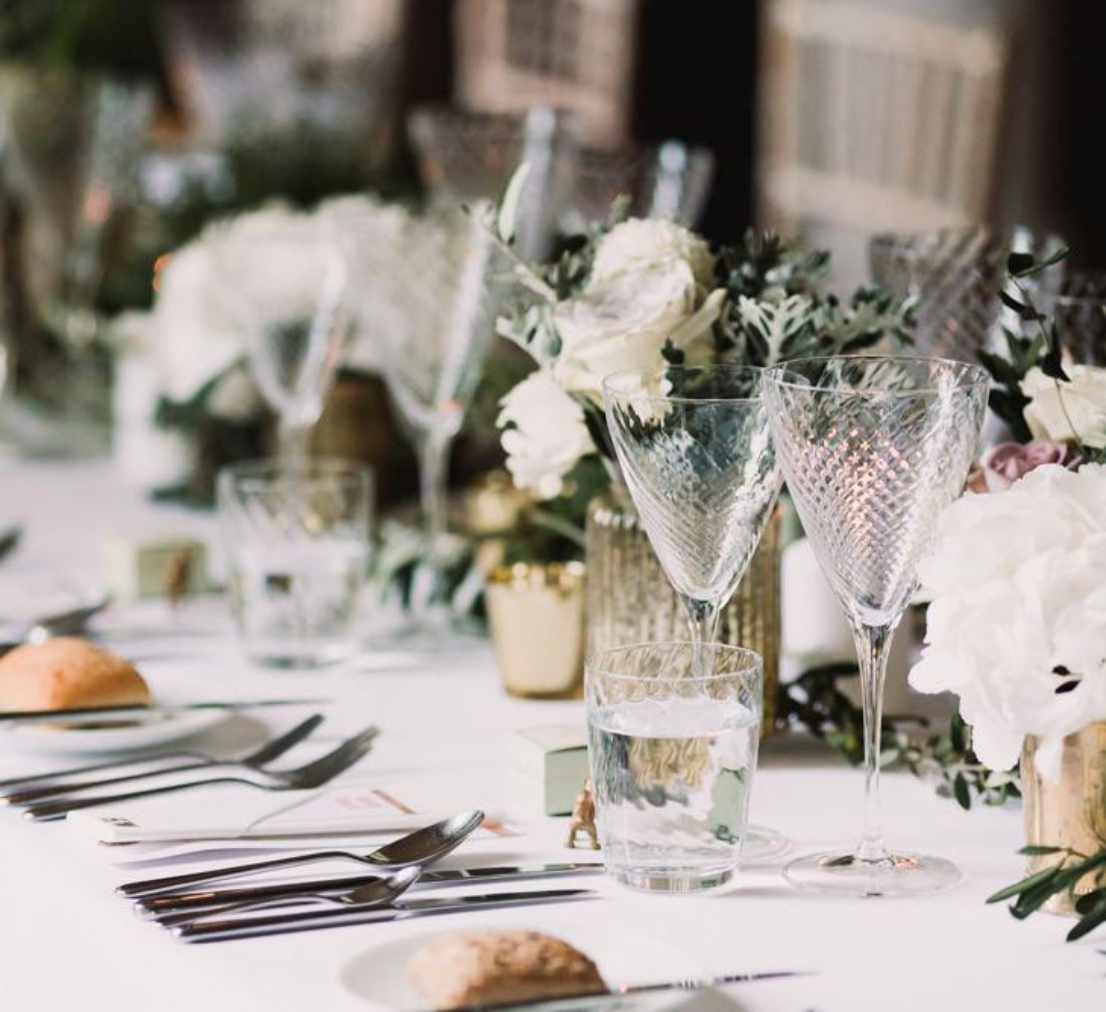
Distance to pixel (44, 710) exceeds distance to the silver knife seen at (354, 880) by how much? Close to 0.19 m.
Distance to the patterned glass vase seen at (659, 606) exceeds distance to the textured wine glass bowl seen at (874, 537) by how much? Close to 0.21 m.
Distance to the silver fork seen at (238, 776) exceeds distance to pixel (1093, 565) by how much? Close to 0.20 m.
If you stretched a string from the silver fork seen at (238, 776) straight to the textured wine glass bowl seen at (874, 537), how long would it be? Just about 0.32 m.
